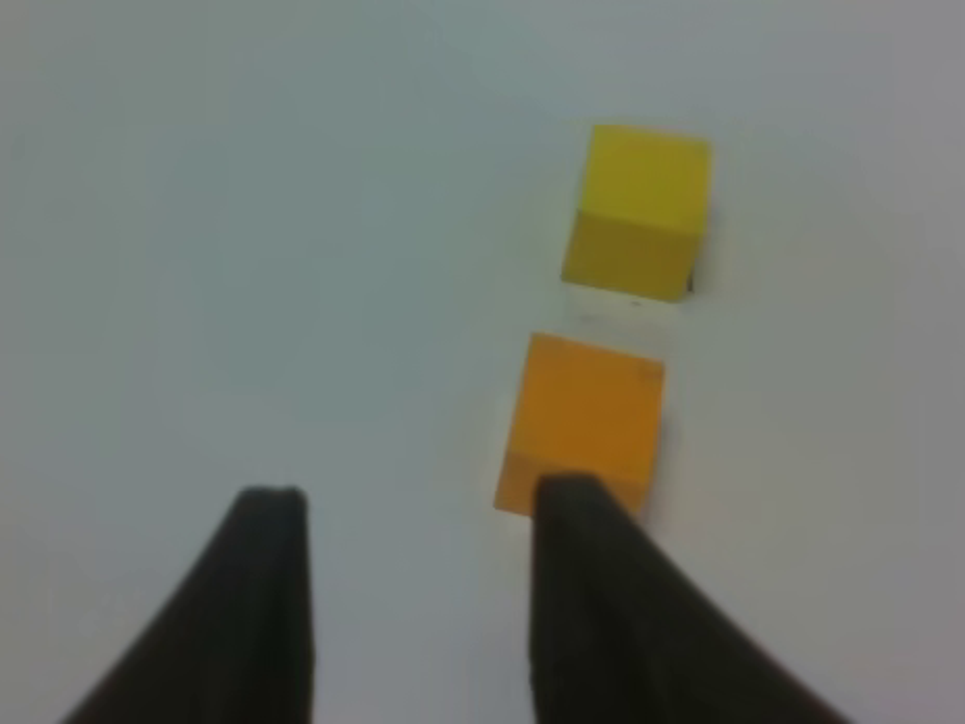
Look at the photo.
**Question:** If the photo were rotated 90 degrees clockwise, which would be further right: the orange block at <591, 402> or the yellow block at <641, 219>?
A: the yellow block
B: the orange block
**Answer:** A

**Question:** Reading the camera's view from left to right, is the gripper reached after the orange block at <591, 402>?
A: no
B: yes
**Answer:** A

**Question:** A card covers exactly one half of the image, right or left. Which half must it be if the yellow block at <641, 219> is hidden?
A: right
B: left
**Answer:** A

